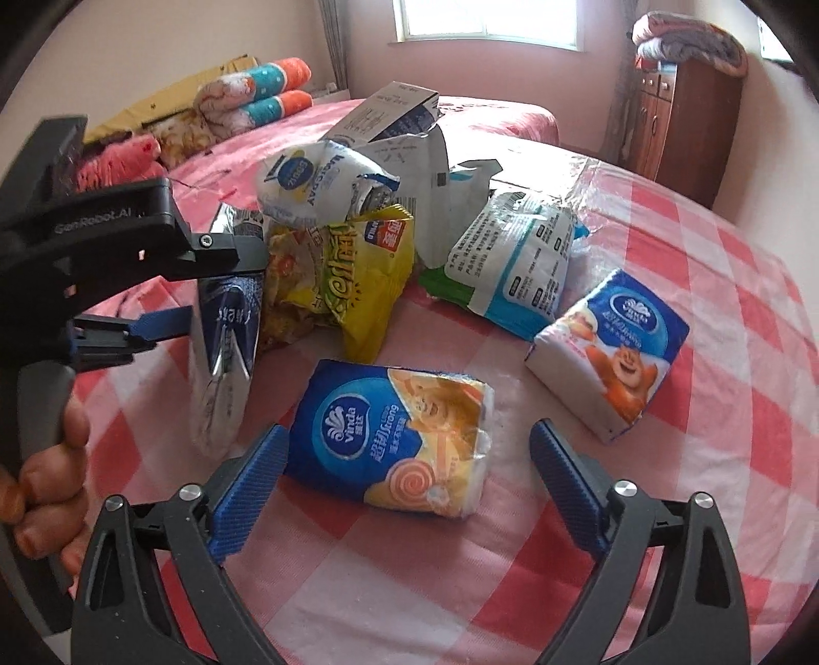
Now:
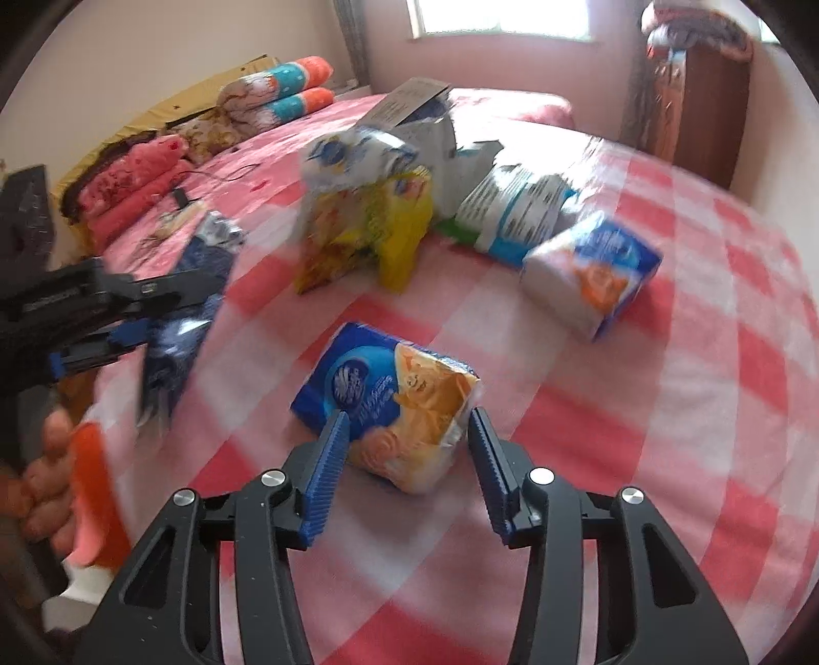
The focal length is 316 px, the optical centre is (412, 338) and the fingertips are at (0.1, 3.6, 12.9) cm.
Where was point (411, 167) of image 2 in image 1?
[389, 202]
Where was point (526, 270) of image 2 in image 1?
[537, 351]
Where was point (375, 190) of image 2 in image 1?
[341, 233]
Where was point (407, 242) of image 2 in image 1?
[379, 304]
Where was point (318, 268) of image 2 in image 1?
[270, 328]
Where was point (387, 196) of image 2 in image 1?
[356, 242]
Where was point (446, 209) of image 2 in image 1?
[432, 257]
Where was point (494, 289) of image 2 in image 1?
[493, 370]
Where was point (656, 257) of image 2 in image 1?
[685, 328]
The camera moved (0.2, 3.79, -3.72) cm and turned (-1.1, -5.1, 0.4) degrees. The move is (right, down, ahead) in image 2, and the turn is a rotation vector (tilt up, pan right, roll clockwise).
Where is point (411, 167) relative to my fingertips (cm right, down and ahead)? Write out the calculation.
Same point in image 1: (389, 202)
Lens distortion: too large to triangulate
Depth by eye: about 18.5 cm
Right of the camera: about -0.1 cm
Down from the camera: about -11.2 cm
Offset = (right, down, depth) - fingertips = (-0.1, -11.2, 18.5) - (0.1, 3.6, 12.9) = (-0.2, -14.8, 5.6) cm
Is that point where the fingertips would close? no
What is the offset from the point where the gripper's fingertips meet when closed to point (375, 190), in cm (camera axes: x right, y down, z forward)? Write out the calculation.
Same point in image 1: (341, 233)
Lens distortion: too large to triangulate
Depth by eye: about 17.4 cm
Right of the camera: about -2.2 cm
Down from the camera: about -8.9 cm
Offset = (right, down, depth) - fingertips = (-2.2, -8.9, 17.4) - (0.1, 3.6, 12.9) = (-2.3, -12.5, 4.5) cm
Is that point where the fingertips would close? no
